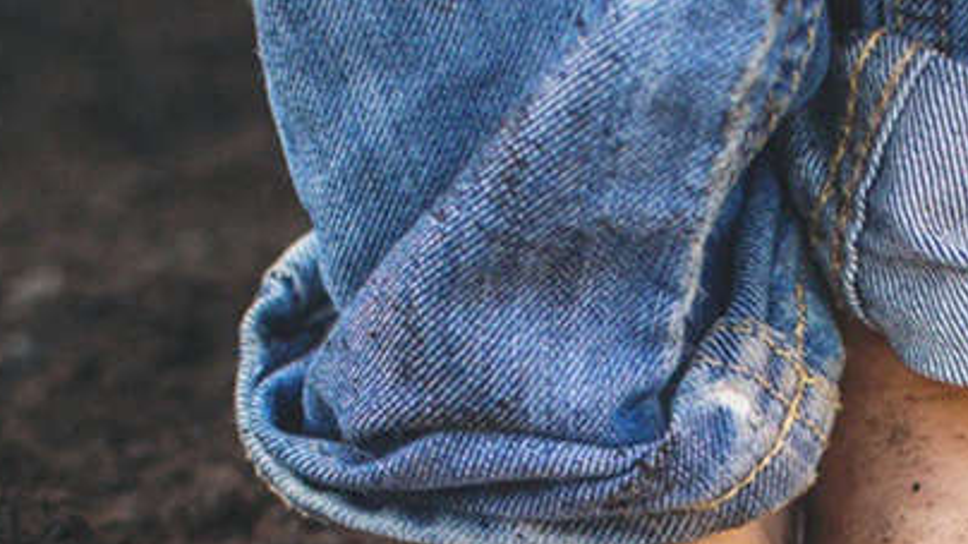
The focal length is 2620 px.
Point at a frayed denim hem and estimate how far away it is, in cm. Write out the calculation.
Pixel: (576, 494)
Edge pixels: (240, 432), (825, 442)
Size in the image = √((825 − 240)² + (442 − 432)²) = 585 px
Actual size ≈ 15.5 cm
Distance = focal length × actual size / size in the image = 2620 × 15.5 / 585 = 69.4 cm
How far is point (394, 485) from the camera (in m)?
0.692
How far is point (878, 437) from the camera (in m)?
0.759
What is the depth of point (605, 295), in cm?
66.4
